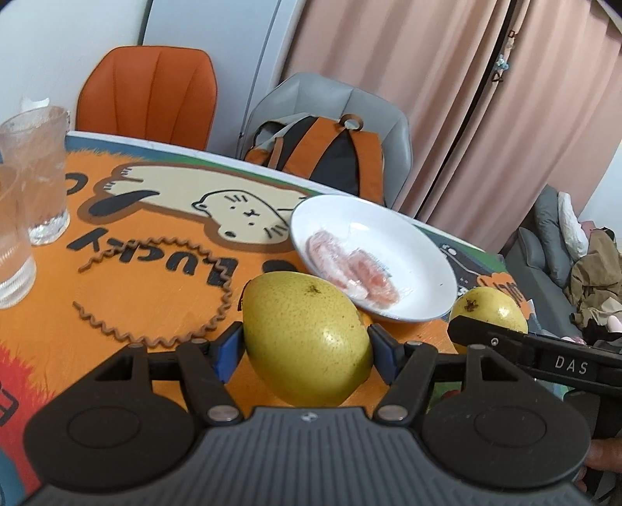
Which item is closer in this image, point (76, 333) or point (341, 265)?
point (76, 333)

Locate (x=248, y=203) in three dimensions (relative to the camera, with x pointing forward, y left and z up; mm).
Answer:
(374, 79, 73)

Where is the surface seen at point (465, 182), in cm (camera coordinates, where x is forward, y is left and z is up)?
(149.9, -94.0, 45.5)

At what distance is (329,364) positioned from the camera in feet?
0.361

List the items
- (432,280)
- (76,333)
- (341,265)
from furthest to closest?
1. (432,280)
2. (341,265)
3. (76,333)

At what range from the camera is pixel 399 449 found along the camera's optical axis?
0.048 m

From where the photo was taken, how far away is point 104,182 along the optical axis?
311mm

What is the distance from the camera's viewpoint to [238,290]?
0.259 meters

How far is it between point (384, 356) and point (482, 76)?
1666 mm

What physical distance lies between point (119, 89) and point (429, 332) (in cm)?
105.6

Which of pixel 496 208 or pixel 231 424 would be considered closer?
pixel 231 424

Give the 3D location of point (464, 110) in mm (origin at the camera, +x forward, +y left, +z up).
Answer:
(1230, -835, 791)

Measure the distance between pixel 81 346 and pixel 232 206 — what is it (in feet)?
0.818

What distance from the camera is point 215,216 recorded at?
1.087 ft

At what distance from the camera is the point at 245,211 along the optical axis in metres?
0.357

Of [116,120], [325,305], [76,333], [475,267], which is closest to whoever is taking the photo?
[325,305]

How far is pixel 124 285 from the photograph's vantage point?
8.54 inches

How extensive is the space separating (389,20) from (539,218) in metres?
1.654

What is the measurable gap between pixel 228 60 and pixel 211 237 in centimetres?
86.1

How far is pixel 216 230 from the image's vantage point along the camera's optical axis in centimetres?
31.3

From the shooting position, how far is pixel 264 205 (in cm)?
38.2

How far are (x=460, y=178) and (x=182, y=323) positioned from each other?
170.0 centimetres

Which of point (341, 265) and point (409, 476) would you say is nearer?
point (409, 476)
